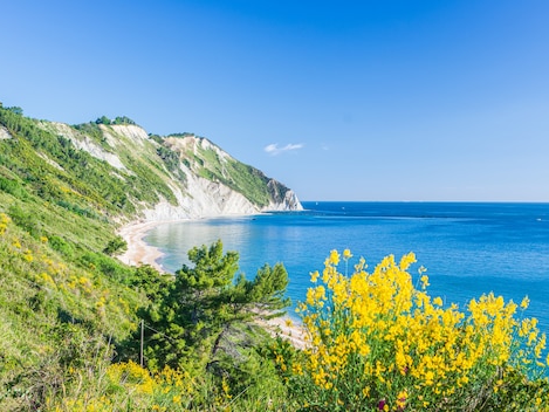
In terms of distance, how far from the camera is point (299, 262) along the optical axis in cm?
5614

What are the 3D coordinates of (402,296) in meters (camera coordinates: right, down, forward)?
(1.40, 0.99, 3.89)

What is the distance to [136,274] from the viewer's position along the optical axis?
31047 millimetres

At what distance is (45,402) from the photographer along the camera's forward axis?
5.33 meters

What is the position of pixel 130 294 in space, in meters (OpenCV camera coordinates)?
(-9.77, 6.06, 25.61)

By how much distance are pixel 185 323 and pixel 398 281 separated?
1292cm

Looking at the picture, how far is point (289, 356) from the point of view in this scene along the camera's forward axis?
451 cm

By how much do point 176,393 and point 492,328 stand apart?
6146mm

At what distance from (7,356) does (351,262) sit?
1742 inches

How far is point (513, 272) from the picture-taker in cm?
4754

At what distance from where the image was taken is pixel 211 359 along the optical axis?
15.4 metres

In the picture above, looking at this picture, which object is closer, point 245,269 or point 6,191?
point 6,191

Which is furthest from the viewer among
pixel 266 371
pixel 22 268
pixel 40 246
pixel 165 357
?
pixel 40 246

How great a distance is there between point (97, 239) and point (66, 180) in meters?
36.4

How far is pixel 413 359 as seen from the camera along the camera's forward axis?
144 inches

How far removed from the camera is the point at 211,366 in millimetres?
15199

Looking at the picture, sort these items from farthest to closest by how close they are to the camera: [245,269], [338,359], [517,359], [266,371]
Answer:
[245,269], [266,371], [517,359], [338,359]

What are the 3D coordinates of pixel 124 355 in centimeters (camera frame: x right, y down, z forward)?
(-547, 550, 1379)

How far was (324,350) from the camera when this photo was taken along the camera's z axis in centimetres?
382

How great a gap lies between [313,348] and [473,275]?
159 ft

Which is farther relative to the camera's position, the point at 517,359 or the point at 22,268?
the point at 22,268

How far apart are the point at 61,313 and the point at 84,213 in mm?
52142
